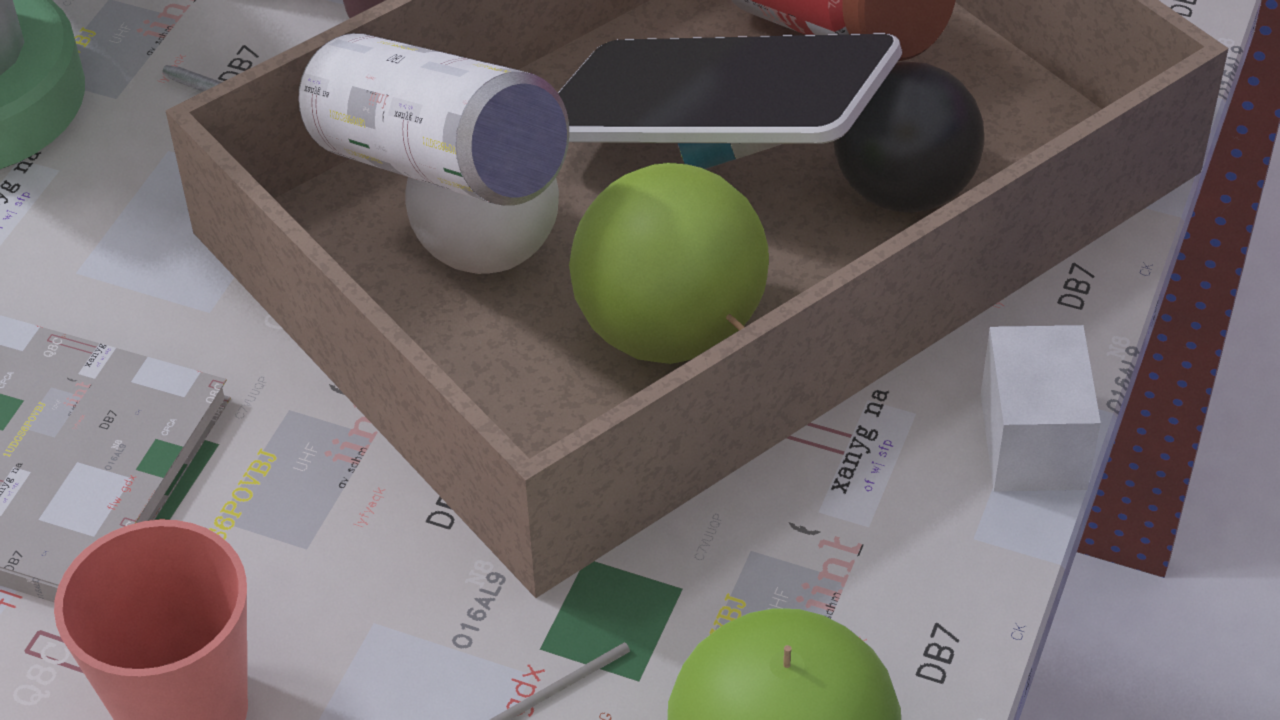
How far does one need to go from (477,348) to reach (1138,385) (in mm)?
940

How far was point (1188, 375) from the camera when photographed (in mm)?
1814

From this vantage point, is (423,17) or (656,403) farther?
(423,17)

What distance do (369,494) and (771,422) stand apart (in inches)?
6.59

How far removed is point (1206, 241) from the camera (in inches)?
67.28

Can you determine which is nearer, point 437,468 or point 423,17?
point 437,468

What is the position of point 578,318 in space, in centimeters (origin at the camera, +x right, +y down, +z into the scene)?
(-2.7, -1.8, 103.2)

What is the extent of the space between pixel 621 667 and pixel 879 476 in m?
0.140

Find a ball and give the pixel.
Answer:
(913, 140)

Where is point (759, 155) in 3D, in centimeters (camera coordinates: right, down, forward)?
(5.5, -9.4, 109.7)

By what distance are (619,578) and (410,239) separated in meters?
0.209

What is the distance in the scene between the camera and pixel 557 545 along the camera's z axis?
0.924 metres

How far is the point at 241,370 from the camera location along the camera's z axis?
101.9cm

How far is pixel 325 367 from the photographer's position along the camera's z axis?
39.85 inches

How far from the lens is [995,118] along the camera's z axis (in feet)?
3.644

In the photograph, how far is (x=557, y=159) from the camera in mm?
941

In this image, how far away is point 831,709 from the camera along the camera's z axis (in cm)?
81.5

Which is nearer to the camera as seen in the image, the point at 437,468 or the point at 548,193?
the point at 437,468

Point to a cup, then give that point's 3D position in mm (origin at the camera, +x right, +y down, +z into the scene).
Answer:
[158, 622], at (-183, 100, 901)
